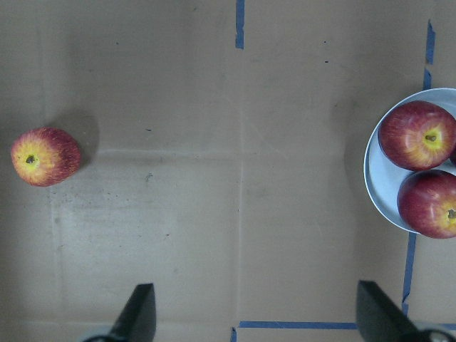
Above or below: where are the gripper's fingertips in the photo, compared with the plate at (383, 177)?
below
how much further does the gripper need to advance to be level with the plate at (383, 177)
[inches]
10.4 inches
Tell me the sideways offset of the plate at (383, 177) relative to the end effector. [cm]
18.3 centimeters to the right
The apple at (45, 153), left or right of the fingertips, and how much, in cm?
21.8 centimeters to the left
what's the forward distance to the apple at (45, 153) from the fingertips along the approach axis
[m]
0.215 meters
